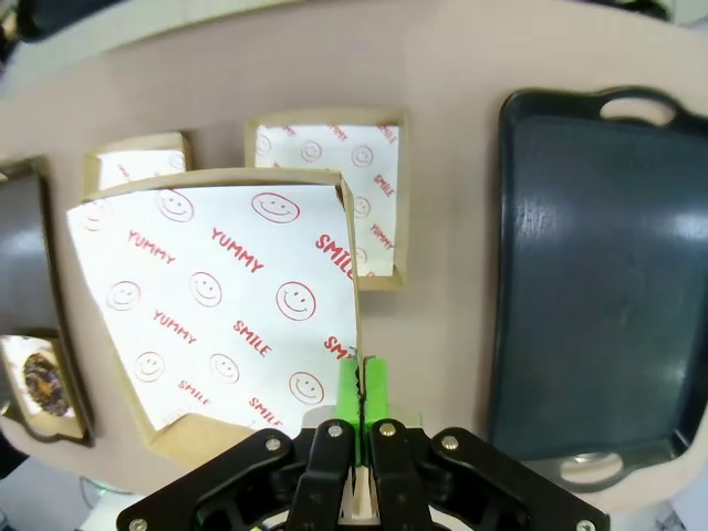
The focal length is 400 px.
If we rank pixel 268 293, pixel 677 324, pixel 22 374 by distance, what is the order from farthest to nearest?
pixel 22 374 → pixel 677 324 → pixel 268 293

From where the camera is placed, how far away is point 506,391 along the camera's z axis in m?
0.36

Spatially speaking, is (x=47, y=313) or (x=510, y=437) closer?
(x=510, y=437)

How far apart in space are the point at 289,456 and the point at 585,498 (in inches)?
19.20

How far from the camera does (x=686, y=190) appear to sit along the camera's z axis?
0.29 meters

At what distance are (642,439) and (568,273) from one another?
24.9cm

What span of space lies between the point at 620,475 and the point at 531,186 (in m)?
0.35

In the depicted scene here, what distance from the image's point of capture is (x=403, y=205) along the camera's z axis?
13.19 inches

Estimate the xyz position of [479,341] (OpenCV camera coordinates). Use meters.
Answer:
(0.115, 0.061, 0.358)

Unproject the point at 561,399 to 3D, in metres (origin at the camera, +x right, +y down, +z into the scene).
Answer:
(0.209, 0.126, 0.357)

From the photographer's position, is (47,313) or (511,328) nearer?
(511,328)

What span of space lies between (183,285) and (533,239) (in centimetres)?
28.3

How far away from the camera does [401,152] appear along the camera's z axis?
1.065 ft

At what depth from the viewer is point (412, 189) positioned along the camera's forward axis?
33.2cm

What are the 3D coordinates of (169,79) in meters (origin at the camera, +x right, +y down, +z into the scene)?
(-0.181, -0.191, 0.331)

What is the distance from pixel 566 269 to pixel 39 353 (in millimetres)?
611

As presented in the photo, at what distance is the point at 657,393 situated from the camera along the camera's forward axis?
345mm

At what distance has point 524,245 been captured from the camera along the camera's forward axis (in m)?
0.33

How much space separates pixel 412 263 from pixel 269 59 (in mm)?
224

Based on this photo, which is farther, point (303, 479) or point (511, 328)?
point (511, 328)

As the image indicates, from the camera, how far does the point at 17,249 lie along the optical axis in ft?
1.30

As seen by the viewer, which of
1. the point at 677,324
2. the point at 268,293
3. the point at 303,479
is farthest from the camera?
the point at 677,324

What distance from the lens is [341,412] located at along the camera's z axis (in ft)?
0.38
